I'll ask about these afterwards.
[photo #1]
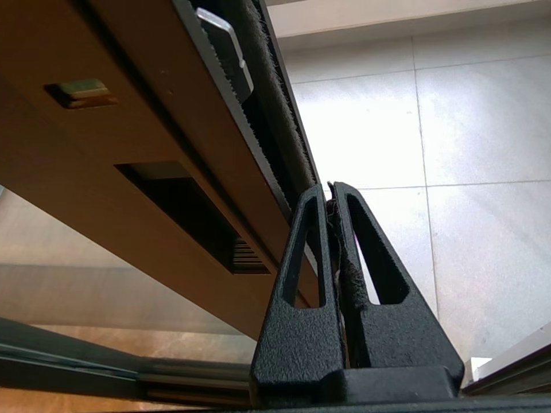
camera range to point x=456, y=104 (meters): 1.5
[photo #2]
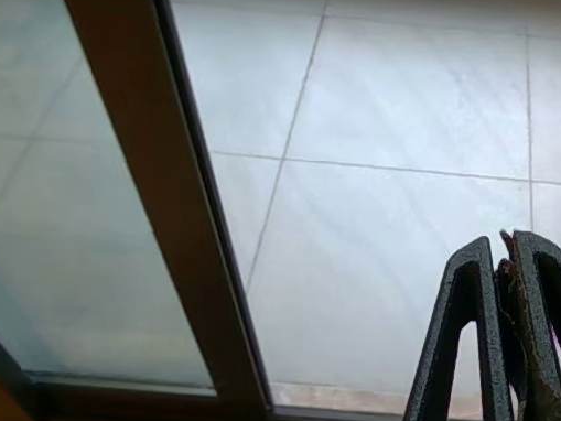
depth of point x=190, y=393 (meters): 1.3
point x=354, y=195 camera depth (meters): 1.8
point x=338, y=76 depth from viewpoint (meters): 2.1
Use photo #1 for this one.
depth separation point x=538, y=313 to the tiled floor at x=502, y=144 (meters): 0.3
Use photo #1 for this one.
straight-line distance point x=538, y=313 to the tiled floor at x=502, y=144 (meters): 0.6
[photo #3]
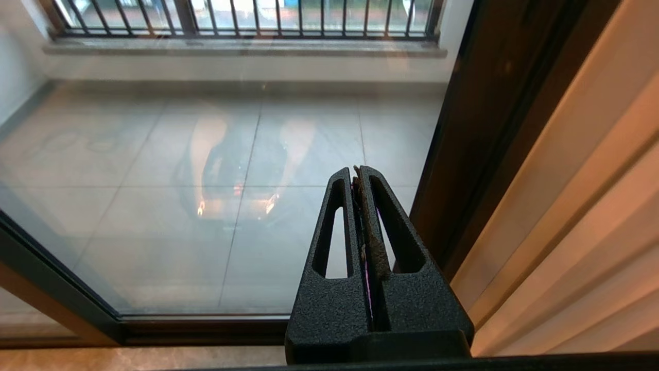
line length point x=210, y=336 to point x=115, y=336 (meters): 0.3
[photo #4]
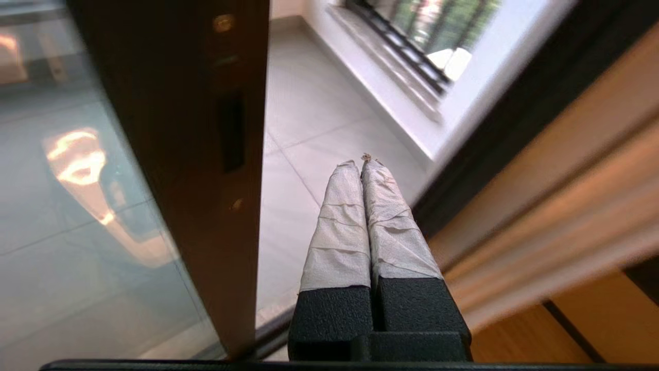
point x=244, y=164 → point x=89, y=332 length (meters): 1.3
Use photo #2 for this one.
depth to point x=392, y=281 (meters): 1.6
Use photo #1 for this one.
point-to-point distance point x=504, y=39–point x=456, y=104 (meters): 0.4
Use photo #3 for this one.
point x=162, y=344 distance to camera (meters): 1.1
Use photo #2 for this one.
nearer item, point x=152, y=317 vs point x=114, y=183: point x=114, y=183
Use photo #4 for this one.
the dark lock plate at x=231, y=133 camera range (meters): 0.2
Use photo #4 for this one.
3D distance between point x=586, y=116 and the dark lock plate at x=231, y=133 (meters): 0.6
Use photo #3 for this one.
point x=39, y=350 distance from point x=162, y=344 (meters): 0.4
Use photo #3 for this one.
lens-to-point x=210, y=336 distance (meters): 1.1
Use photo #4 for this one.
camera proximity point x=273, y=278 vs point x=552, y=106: point x=552, y=106
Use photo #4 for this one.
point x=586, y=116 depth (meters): 0.6
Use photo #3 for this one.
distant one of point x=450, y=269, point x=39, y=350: point x=39, y=350
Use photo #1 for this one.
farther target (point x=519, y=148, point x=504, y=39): point x=504, y=39
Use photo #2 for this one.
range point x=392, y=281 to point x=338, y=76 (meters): 0.7
